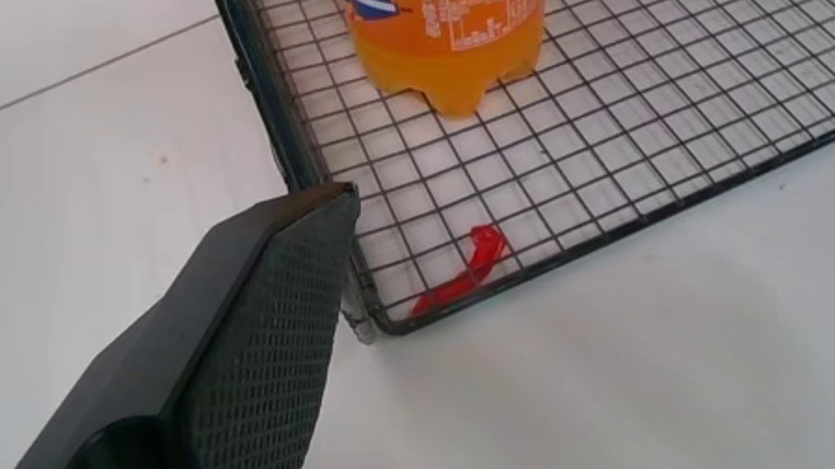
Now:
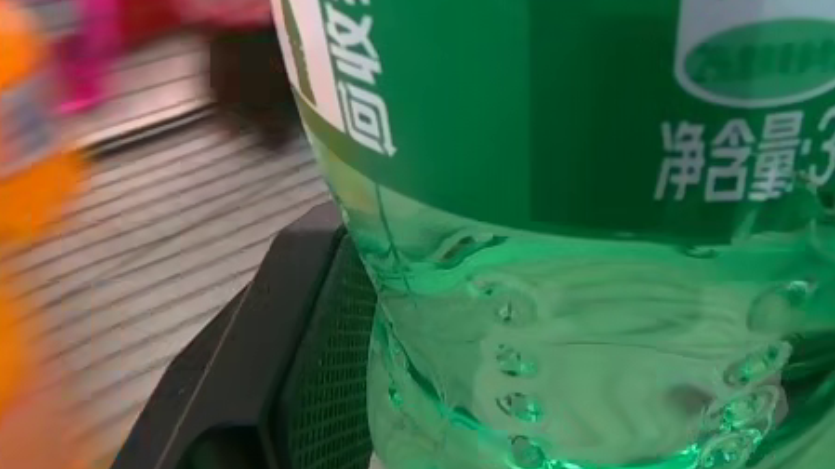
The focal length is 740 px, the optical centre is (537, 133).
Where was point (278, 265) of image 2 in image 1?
on the gripper
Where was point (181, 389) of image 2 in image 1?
on the gripper
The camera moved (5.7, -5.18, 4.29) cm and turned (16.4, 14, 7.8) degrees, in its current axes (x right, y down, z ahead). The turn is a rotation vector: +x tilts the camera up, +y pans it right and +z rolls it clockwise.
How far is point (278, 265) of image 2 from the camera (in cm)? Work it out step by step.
Match in image 1: it moves with the camera, so can't triangulate
Depth by eye ≈ 7.3 cm
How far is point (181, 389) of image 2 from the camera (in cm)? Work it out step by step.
Match in image 1: it moves with the camera, so can't triangulate
Depth by eye ≈ 6.2 cm
